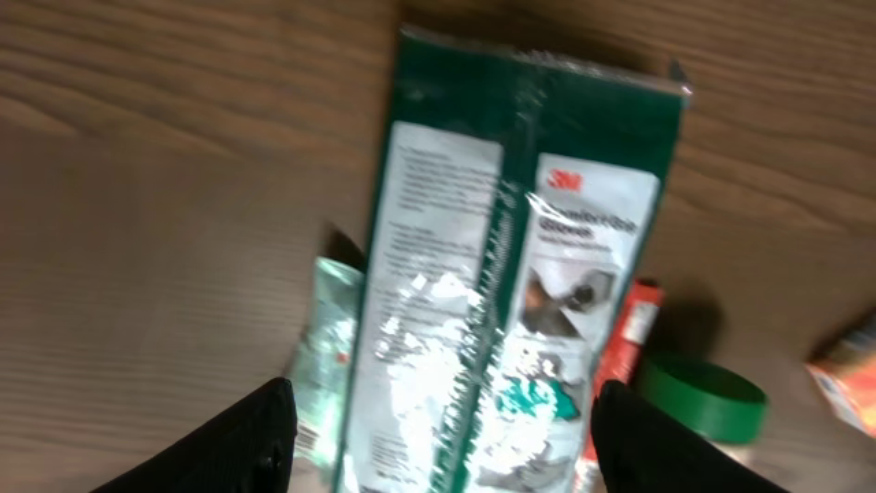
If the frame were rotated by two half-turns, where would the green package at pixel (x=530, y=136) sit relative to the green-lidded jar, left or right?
Left.
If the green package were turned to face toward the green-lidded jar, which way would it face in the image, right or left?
Right.
